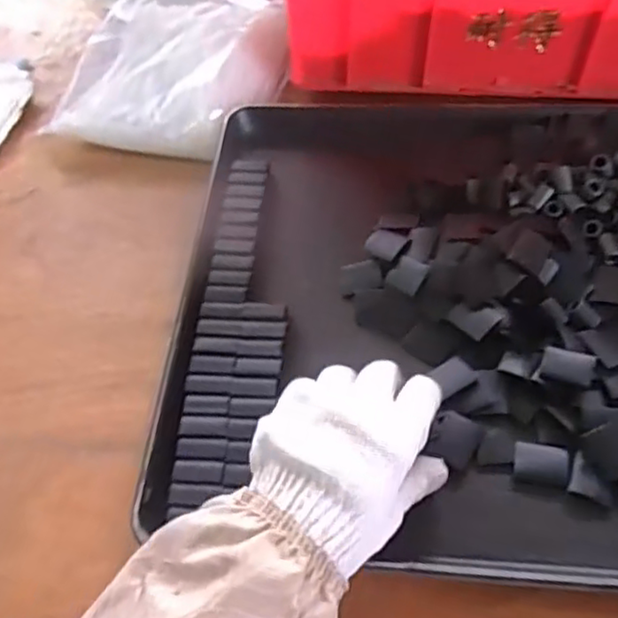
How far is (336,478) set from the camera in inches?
12.56

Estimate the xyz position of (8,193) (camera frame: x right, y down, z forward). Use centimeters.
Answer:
(-27.3, -10.5, 59.2)

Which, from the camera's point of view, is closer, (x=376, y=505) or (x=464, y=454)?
(x=376, y=505)

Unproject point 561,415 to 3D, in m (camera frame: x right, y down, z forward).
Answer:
(0.161, 0.068, 0.425)

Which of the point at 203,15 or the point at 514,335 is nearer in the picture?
the point at 514,335

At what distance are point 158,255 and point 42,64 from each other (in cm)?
32.3

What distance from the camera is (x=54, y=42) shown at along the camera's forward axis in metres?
0.731

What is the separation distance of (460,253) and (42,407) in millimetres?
321

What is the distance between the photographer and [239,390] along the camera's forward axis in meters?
0.445

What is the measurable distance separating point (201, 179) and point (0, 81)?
278mm

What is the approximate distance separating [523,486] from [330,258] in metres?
0.214

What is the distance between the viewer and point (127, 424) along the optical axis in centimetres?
45.7

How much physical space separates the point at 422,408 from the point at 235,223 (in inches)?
8.93

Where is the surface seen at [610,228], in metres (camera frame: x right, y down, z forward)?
(0.224, -0.060, 0.493)

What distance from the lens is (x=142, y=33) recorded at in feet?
2.094

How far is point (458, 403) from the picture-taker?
435 mm

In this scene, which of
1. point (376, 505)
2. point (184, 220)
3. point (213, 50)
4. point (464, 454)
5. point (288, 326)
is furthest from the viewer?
point (213, 50)

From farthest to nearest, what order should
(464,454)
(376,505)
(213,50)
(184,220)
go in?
(213,50) → (184,220) → (464,454) → (376,505)

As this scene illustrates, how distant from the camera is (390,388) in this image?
1.271 ft

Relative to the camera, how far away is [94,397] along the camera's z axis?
472 mm

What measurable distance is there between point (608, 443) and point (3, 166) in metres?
0.555

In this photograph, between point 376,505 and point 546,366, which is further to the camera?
point 546,366

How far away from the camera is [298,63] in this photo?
60.6 cm
